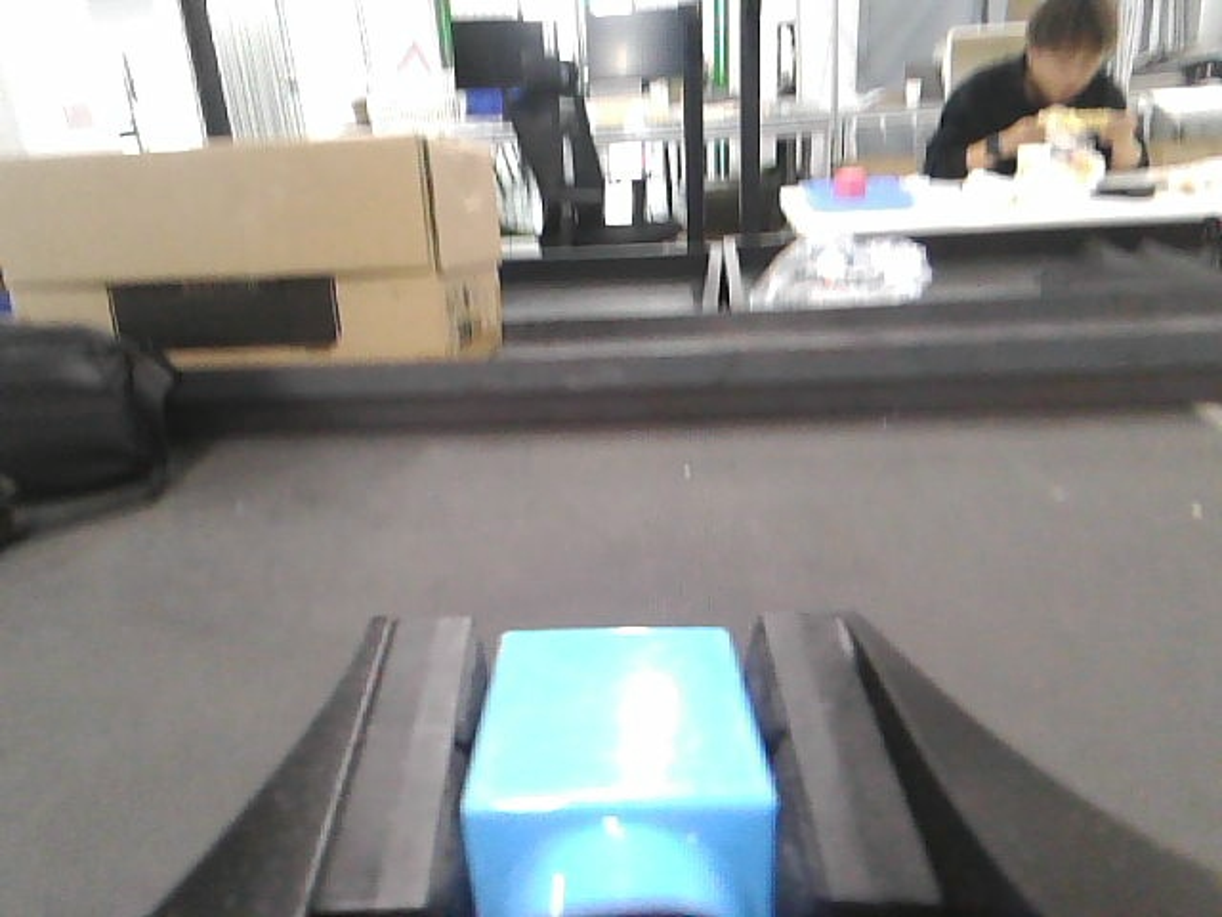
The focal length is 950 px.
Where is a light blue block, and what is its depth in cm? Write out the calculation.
Position in the image: (621, 747)
Endpoints: (466, 771), (772, 771)
Size in the image = 772 − 466 = 306 px
True size ≈ 2.7 cm
Depth = focal length × true size / size in the image = 950 × 2.7 / 306 = 8.4 cm
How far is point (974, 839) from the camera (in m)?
0.071
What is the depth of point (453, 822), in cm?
8.1
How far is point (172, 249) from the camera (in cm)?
93.6
